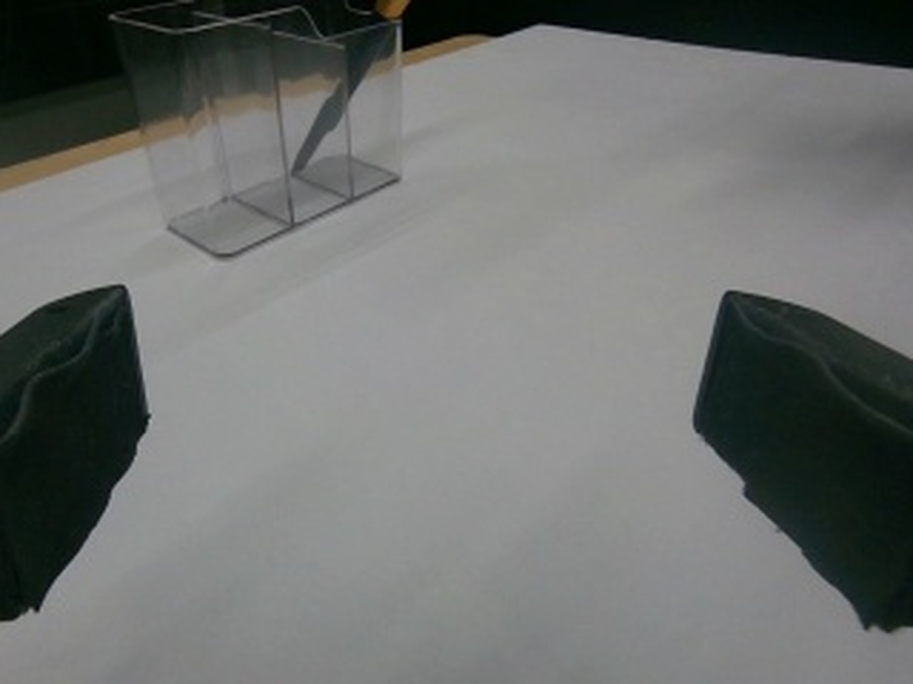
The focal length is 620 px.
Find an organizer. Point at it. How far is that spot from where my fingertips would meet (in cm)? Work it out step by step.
Where the fingertips would meet: pixel (404, 315), depth ≈ 10.8 cm
Organizer: pixel (263, 81), depth ≈ 27.0 cm
Ahead = object depth − fingertip depth = 27.0 − 10.8 = 16.2 cm
Right of the fingertips ≈ -5.4 cm
Down from the fingertips ≈ -11.0 cm
Total distance = √(ahead² + right² + down²) = √(16.2² + (-5.4)² + (-11.0)²) = 20.3 cm
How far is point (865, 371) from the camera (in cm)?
6.5
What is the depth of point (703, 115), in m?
0.45
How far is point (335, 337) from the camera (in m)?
0.25
